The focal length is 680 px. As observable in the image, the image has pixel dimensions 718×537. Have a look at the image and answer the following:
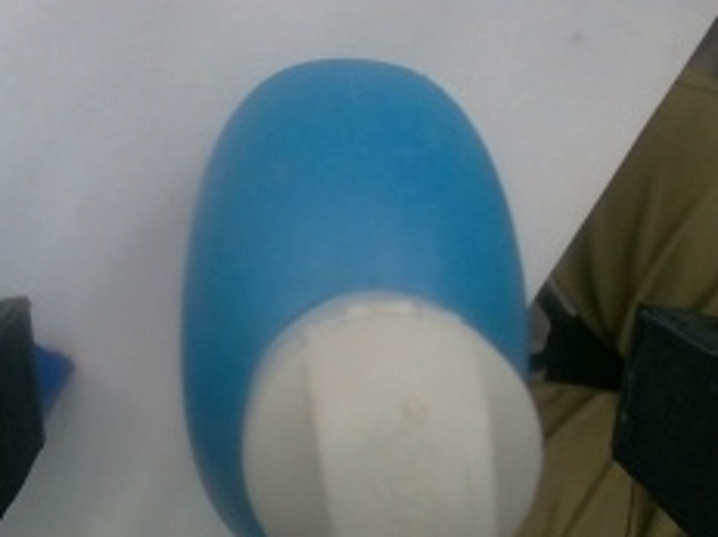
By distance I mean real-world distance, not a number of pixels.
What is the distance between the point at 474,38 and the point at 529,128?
0.039m

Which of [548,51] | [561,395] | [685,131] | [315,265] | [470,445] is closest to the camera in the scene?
[470,445]

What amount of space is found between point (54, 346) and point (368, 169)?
0.198m

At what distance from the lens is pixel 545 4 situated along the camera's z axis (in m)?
0.260

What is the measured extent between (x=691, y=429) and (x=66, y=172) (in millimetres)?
218

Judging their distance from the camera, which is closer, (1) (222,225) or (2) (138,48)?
(1) (222,225)

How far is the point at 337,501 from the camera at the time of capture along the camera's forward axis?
0.219 ft

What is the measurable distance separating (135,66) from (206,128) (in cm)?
3.4

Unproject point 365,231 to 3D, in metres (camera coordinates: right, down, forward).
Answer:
(0.000, -0.005, 0.089)

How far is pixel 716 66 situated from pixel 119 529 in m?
0.989

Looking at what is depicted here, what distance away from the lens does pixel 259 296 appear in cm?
8.8

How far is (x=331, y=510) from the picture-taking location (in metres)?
0.067

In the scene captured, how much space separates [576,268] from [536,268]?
0.660ft

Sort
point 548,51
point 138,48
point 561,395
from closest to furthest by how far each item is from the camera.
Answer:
point 138,48 → point 548,51 → point 561,395

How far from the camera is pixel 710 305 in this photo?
16.88 inches

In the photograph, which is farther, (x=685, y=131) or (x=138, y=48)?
(x=685, y=131)

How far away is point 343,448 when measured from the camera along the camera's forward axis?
0.221ft

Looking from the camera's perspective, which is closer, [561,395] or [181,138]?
[181,138]

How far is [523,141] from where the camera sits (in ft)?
0.872

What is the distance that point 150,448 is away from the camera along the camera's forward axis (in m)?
0.259

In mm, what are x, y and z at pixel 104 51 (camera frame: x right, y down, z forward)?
(-93, -79, 236)

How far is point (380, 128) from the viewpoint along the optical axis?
0.327 ft

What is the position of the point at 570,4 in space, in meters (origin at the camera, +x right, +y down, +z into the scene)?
(0.075, -0.096, 0.261)
